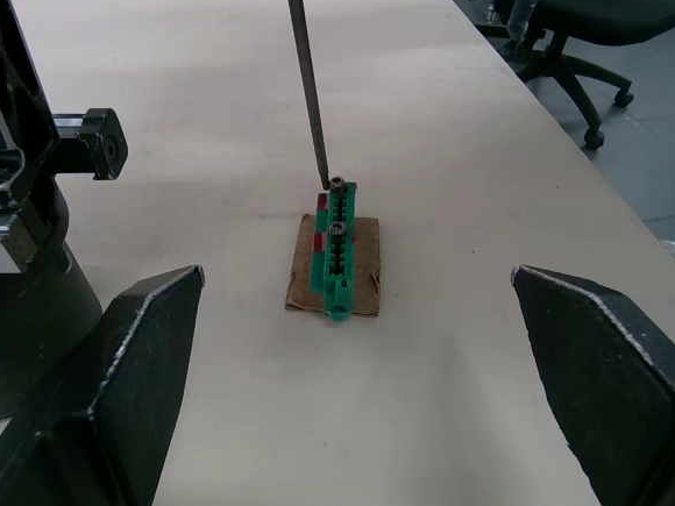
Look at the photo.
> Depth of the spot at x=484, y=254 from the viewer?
about 14.5 centimetres
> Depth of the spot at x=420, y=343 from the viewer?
about 12.3 centimetres
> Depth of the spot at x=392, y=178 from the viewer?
about 17.1 centimetres
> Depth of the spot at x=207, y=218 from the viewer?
about 15.4 centimetres
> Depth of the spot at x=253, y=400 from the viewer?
about 11.0 centimetres
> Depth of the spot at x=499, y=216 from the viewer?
about 15.8 centimetres
